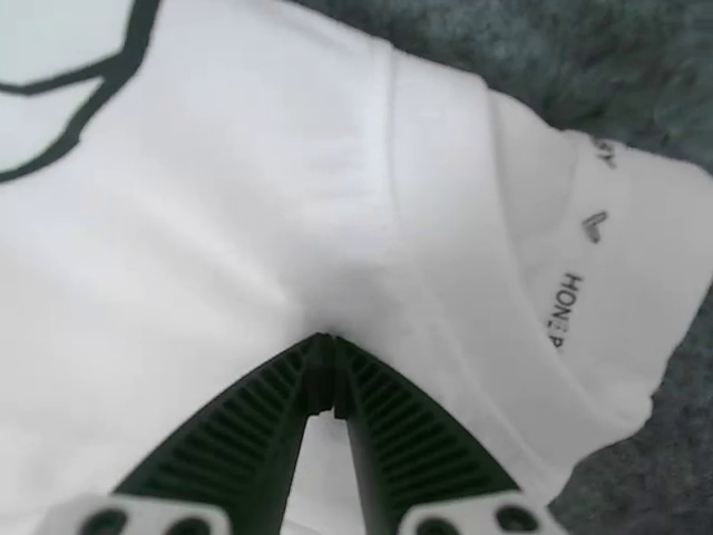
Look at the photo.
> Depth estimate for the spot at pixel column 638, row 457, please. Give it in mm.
141mm or so.
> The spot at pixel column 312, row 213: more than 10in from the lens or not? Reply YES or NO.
NO
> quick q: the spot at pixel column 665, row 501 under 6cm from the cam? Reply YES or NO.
NO
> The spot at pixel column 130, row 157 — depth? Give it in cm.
I'd say 13.5cm.
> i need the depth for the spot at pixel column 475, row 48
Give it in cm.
It's 11.4cm away.
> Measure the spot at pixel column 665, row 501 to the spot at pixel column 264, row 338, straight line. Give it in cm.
Close to 12.5cm.
